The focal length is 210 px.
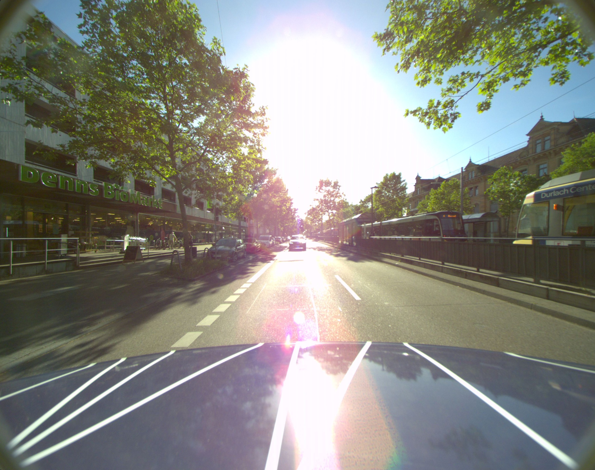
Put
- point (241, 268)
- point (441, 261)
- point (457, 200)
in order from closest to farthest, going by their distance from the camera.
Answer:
point (441, 261) < point (241, 268) < point (457, 200)

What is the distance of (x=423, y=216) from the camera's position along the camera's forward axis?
19947mm

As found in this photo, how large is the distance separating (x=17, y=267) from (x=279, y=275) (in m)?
9.86

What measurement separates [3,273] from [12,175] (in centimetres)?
349

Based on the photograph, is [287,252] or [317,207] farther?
[317,207]

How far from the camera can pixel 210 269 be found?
9.07 m

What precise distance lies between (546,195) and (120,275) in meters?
16.8

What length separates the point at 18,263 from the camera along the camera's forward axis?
28.8 feet

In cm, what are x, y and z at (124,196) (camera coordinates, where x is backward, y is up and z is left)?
(-1219, 239, 1018)

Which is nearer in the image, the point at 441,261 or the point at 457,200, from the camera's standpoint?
the point at 441,261

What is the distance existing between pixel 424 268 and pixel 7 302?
12495 mm

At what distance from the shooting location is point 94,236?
14028 millimetres

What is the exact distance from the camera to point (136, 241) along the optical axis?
16.0 m

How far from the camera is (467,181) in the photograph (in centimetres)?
4965

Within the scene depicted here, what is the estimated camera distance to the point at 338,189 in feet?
119

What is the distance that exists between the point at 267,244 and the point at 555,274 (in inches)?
1031

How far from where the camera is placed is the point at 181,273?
898 cm

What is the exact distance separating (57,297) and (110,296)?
135 centimetres

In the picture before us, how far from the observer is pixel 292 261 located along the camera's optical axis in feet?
43.6

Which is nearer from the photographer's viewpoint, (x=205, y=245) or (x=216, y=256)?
(x=216, y=256)

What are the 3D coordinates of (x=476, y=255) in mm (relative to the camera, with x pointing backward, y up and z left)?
(-5853, -525, -4979)

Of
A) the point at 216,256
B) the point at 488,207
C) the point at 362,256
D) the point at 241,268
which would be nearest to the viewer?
the point at 241,268

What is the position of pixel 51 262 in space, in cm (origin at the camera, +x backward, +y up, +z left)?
(-929, -111, 1100)
